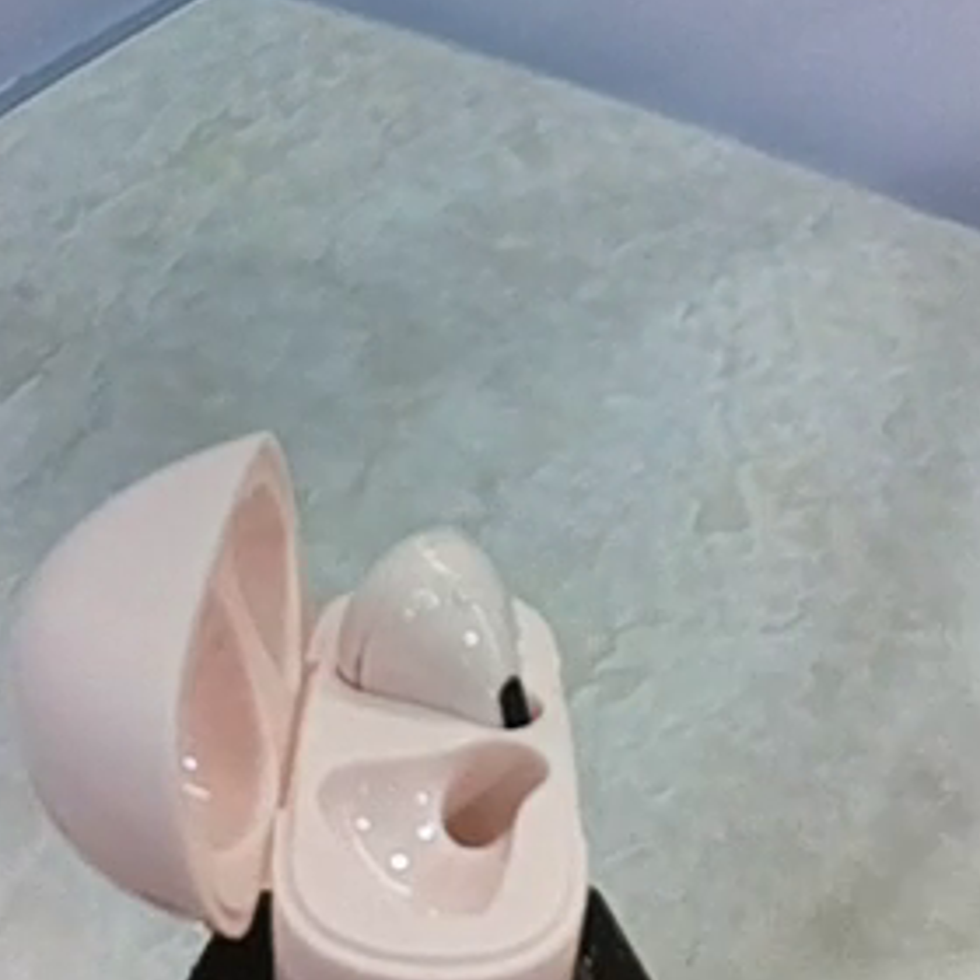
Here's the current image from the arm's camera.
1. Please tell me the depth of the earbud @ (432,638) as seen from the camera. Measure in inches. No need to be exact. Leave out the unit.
3
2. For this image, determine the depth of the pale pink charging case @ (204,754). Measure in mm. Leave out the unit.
70
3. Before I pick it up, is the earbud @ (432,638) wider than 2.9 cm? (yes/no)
No.
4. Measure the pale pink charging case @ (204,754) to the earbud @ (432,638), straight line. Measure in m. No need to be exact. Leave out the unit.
0.02
